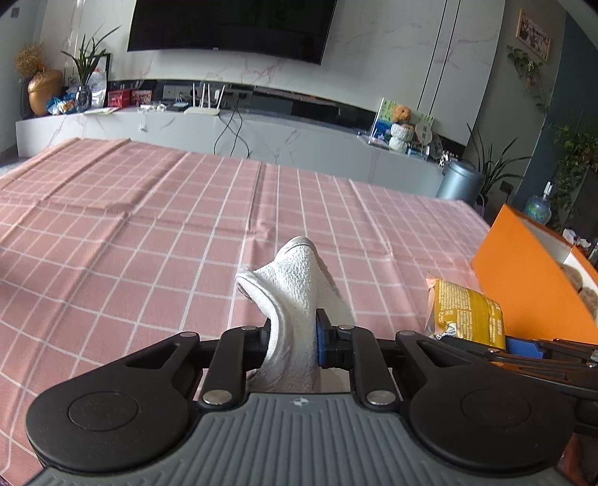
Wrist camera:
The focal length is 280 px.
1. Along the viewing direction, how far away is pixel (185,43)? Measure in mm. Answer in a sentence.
I'd say 1188 mm.
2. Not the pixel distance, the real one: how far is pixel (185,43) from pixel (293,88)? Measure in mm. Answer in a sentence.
They're about 731 mm apart.
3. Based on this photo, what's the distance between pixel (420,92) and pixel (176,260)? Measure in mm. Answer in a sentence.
My estimate is 1841 mm.
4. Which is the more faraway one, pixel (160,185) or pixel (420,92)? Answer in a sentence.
The farther one is pixel (420,92).
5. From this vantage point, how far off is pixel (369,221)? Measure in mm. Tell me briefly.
Maybe 432 mm.
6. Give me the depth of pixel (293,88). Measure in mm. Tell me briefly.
1492 mm, roughly.
